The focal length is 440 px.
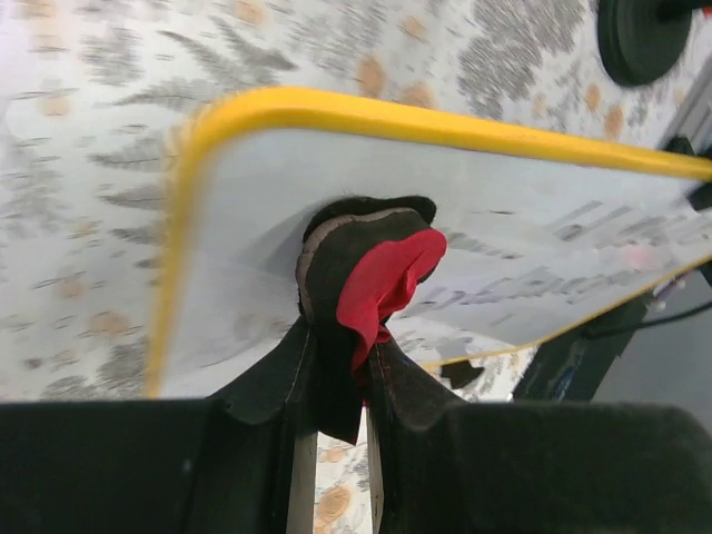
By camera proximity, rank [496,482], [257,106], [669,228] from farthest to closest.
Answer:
[669,228] > [257,106] > [496,482]

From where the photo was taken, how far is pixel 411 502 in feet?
0.179

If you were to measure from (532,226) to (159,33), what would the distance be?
0.199 m

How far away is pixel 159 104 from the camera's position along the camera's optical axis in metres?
0.222

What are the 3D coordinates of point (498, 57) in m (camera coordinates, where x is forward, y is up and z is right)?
(0.317, 0.157, 0.111)

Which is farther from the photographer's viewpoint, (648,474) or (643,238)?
(643,238)

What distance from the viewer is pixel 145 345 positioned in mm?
242

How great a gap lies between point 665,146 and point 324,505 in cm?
47.2

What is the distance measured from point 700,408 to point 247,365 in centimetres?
69.5

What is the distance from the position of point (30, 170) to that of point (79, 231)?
34 mm

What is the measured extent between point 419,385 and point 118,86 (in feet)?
0.695

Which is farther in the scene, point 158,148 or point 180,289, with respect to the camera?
point 158,148

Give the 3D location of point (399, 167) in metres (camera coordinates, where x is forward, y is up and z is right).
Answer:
(0.102, 0.024, 0.012)

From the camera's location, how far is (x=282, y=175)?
9.5cm

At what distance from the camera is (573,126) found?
36.9cm

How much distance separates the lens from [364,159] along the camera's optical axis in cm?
9.7

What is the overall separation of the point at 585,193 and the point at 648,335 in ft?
1.510

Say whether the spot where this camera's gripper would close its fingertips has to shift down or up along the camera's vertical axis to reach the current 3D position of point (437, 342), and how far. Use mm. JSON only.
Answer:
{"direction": "down", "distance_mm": 23}

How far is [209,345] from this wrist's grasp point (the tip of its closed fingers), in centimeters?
5.9

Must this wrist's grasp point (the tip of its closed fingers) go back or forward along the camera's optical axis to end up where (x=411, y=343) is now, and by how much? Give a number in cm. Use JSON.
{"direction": "forward", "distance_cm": 8.5}

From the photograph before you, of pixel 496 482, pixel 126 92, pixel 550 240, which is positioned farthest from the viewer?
pixel 126 92

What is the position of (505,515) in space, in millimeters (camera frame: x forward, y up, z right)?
(29, -16, 11)

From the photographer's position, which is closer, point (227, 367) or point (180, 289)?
point (180, 289)

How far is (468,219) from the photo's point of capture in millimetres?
134

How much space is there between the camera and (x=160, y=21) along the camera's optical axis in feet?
0.705

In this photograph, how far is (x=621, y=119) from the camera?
1.304 ft

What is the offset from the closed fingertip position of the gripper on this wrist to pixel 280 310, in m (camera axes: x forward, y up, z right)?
(0.009, 0.004, -0.023)
